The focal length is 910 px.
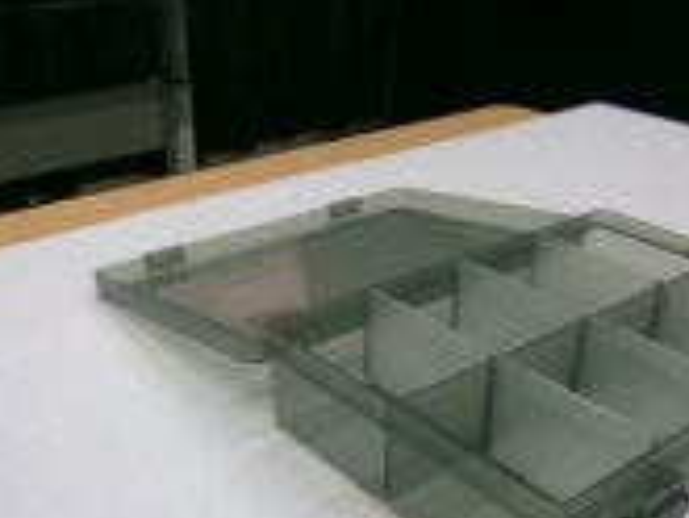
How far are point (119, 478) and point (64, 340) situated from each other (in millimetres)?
106

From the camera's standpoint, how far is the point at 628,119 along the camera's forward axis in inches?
30.15

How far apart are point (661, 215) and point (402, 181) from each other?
0.526 feet

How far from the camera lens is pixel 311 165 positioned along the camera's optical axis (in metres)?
0.660

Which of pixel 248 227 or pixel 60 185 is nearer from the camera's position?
pixel 248 227

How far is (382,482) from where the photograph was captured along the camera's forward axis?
29.0 cm

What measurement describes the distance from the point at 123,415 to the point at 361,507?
0.334ft

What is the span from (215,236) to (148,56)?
5.970 ft

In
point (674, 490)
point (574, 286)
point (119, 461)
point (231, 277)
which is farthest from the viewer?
point (231, 277)

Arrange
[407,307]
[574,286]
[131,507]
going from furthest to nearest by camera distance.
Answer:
[574,286], [407,307], [131,507]

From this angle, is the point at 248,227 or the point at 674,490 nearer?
the point at 674,490

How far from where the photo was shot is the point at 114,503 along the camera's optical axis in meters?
0.288

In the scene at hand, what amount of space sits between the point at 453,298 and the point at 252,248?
139 mm

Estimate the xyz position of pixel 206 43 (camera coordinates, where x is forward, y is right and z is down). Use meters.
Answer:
(2.291, -0.342, -0.525)

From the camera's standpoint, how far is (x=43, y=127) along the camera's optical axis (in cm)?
189.0

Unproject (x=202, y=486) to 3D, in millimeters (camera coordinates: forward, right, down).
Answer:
(297, -48, 76)

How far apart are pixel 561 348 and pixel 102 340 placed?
7.62 inches

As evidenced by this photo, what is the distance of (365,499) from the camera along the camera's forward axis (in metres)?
0.293

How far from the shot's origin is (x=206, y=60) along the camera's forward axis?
230.7cm

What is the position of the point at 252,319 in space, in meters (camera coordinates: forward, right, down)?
(0.389, -0.040, 0.027)

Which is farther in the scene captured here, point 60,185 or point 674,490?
point 60,185

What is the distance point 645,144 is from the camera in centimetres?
69.7

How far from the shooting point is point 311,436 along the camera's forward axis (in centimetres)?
31.6
